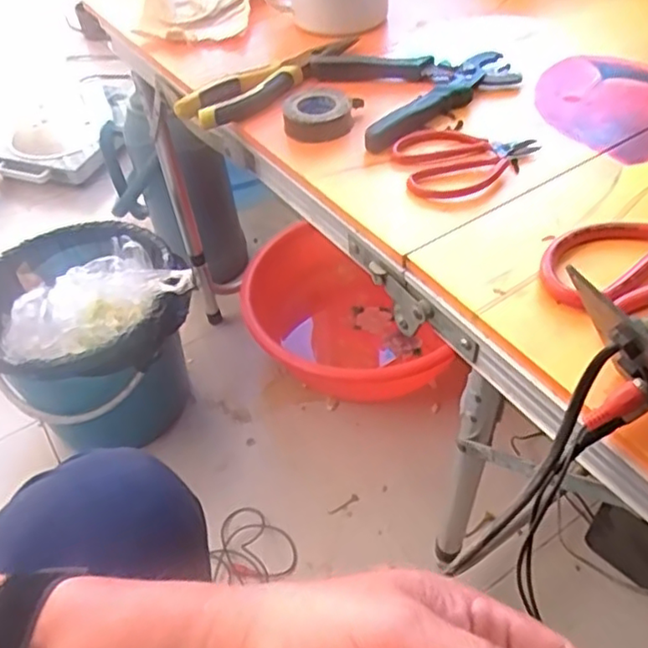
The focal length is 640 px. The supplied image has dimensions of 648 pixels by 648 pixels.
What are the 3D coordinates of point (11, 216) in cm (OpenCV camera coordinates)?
(-70.9, -24.4, 144.9)

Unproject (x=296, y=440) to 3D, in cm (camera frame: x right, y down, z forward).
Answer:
(-4.1, 17.8, 97.4)

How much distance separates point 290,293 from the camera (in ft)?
3.754

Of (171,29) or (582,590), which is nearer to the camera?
(171,29)

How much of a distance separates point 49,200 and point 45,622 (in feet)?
4.629

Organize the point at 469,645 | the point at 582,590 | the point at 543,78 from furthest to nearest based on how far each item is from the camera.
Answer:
the point at 582,590 > the point at 543,78 > the point at 469,645

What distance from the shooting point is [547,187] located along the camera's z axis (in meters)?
0.434

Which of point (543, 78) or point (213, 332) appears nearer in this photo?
point (543, 78)

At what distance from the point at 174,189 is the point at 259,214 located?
0.340m

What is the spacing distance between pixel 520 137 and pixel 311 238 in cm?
62.7

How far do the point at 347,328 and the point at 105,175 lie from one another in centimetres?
73.7

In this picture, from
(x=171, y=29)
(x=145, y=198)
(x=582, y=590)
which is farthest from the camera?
(x=145, y=198)

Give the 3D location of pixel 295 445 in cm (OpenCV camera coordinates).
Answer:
(-4.3, 18.5, 97.0)

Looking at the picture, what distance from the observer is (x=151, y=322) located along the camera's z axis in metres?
0.812

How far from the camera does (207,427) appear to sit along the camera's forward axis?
0.986 meters

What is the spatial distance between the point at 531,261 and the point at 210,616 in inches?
10.61

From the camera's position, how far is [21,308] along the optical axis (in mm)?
850

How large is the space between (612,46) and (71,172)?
1.199 m

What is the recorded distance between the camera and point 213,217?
1.078 m

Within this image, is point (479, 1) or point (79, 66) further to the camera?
point (79, 66)

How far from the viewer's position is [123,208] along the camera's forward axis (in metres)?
1.045

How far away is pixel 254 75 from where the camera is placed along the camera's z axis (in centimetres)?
53.7

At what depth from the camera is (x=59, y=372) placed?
79.6 cm
